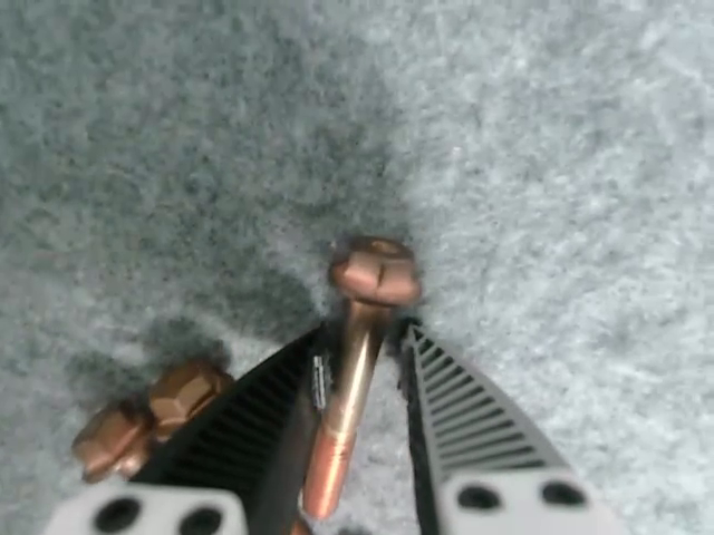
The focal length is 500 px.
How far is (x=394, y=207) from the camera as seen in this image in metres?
0.102

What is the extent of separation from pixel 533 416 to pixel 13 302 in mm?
118

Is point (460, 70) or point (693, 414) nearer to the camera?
point (460, 70)

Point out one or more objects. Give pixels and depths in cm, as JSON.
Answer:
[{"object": "bolt", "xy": [375, 272], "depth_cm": 10.0}]

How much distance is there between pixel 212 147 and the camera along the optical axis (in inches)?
3.89

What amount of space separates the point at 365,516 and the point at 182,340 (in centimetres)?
6.3

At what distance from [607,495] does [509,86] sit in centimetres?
10.0

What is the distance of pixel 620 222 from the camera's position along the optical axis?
4.06 inches

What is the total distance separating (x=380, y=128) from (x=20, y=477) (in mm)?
121

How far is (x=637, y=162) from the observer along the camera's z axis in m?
0.099

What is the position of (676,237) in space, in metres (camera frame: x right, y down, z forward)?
(0.066, -0.006, 0.104)

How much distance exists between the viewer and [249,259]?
0.347 feet

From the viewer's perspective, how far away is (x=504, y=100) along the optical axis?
0.315 ft

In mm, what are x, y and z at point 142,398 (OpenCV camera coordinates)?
(-50, 30, 117)

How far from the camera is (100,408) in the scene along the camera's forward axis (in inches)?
4.61

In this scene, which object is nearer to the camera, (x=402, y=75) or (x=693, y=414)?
(x=402, y=75)

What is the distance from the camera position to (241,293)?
0.355 ft
